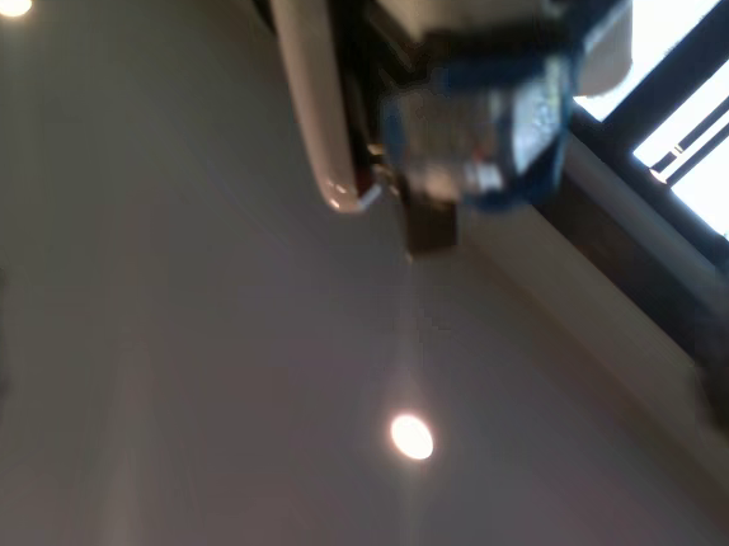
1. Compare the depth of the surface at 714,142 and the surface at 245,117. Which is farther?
surface at 714,142
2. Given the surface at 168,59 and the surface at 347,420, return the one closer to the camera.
surface at 347,420
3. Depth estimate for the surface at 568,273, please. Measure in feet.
7.2
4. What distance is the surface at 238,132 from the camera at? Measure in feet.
7.3
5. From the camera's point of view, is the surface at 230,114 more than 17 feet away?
no
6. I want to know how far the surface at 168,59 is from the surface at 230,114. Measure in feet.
0.8
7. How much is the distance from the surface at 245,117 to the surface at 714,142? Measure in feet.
5.1
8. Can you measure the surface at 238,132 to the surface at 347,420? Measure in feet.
2.9
